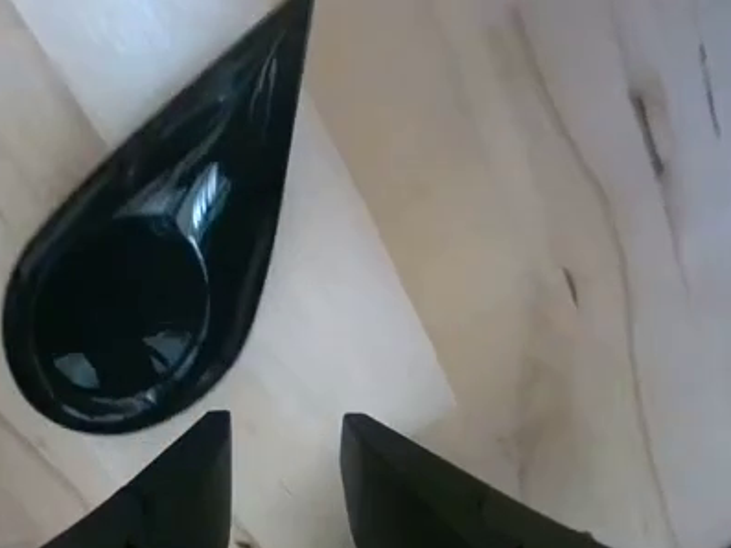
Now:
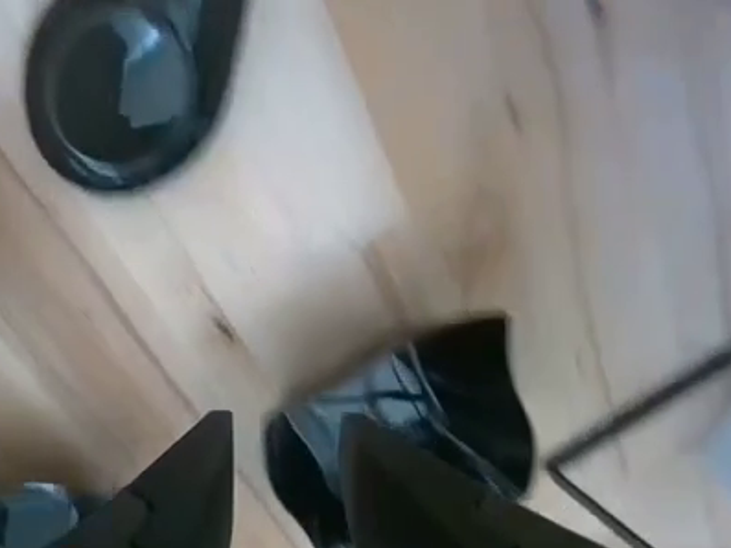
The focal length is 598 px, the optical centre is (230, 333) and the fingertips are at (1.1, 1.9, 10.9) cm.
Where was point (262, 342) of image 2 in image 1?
out of view
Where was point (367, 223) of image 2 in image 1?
[412, 418]
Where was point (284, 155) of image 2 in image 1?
[320, 361]
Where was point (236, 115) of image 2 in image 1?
[264, 325]
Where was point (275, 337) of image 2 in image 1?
out of view
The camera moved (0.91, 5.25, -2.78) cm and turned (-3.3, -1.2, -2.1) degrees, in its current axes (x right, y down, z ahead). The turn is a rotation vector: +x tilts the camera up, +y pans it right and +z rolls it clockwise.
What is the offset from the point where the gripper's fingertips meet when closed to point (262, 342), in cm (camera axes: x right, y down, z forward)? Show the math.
Same point in image 1: out of view, so can't triangulate
Depth by eye ≈ 20.3 cm
Right of the camera = (x - centre x) × depth / focal length = (262 - 230) × 20.3 / 598 = 1.1 cm
Down from the camera = (y - centre y) × depth / focal length = (342 - 333) × 20.3 / 598 = 0.3 cm
Offset = (right, down, depth) - fingertips = (1.1, 0.3, 20.3) - (1.1, 1.9, 10.9) = (0.0, -1.6, 9.4) cm
If I closed now, would that point be between the fingertips? no
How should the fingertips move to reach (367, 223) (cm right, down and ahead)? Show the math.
Same point in image 1: (412, 418)
Lens distortion: small
Without the rotation = (412, 418) rotated by (3.3, 1.2, 2.1) degrees = (422, 390)
Disparity in y = 390 - 223 = 167 px
Pixels from centre = 390 - 333 = 57 px
Depth = (focal length × move down - pixels from centre × move ahead) / disparity = (598 × 5.25 - 57 × (-2.78)) / 167 = (3139.5 - (-158.46)) / 167 = 3297.96 / 167 = 19.7 cm
Right of the camera = (x - centre x) × depth / focal length = (367 - 230) × 19.7 / 598 = 4.5 cm
Down from the camera = (y - centre y) × depth / focal length = (223 - 333) × 19.7 / 598 = -3.6 cm
Offset = (right, down, depth) - fingertips = (4.5, -3.6, 19.7) - (1.1, 1.9, 10.9) = (3.4, -5.5, 8.8) cm
If I closed now, would that point be between the fingertips? no
